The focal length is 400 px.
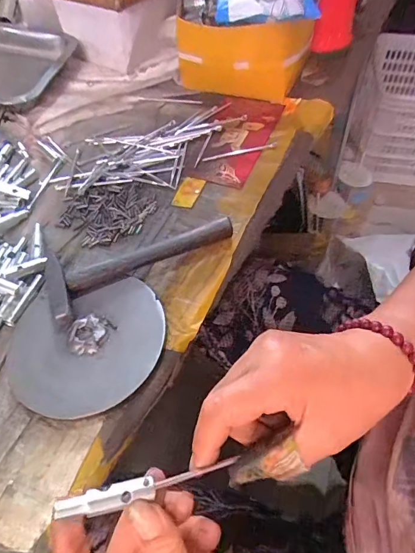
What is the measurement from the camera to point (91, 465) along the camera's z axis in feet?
0.947

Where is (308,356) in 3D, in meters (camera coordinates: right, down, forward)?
(0.062, 0.049, 0.250)

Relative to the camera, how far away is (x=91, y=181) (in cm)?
45.6

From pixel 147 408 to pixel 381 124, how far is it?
3.839 feet

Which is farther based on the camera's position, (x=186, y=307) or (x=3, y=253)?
(x=3, y=253)

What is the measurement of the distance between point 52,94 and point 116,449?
1.666 feet

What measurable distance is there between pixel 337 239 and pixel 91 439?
86.9 centimetres

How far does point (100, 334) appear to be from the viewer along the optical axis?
33.2cm

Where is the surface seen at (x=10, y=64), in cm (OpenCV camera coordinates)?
(-32.4, -34.9, 64.4)

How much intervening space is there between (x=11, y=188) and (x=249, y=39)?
0.323 metres

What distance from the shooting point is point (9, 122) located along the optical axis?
1.744 feet

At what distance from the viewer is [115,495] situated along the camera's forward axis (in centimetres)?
22.0

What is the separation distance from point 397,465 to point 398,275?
1.926 ft

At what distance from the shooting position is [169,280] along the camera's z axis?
37.1 cm

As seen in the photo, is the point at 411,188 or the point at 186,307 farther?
the point at 411,188

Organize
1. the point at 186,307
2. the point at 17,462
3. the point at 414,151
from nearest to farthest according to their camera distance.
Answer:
the point at 17,462 < the point at 186,307 < the point at 414,151

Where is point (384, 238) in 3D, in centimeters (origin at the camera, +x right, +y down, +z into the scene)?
(44.4, -9.6, 99.1)

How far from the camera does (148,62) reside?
24.48 inches

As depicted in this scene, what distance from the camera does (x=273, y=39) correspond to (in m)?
0.469

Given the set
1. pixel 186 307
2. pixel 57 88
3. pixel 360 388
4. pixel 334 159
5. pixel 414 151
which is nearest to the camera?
pixel 360 388

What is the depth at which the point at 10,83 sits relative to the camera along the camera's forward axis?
669 millimetres

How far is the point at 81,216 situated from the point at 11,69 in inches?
15.96

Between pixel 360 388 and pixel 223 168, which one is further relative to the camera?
pixel 223 168
